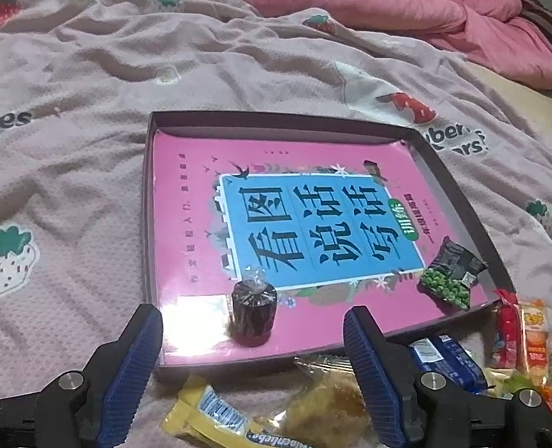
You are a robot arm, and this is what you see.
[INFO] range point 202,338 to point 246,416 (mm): 56
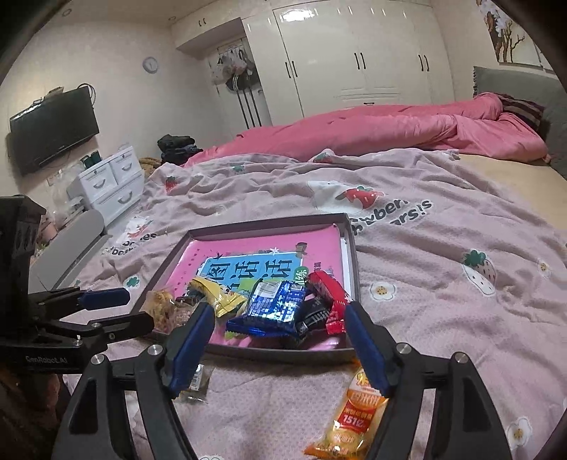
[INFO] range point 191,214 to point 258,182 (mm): 197
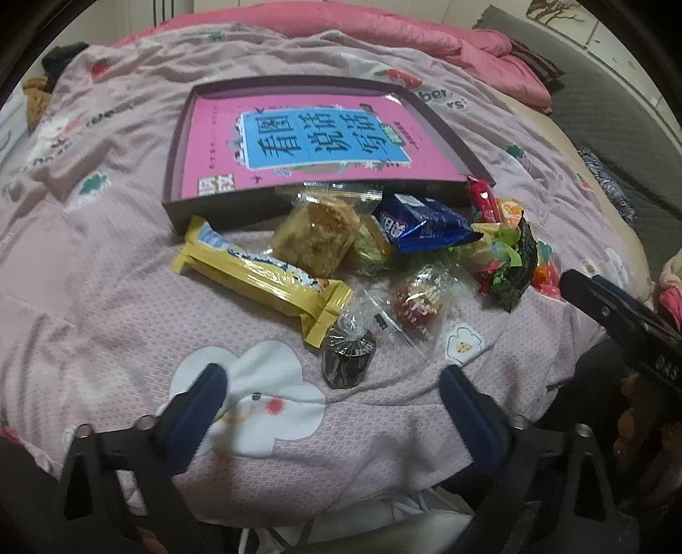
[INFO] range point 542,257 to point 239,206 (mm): 269
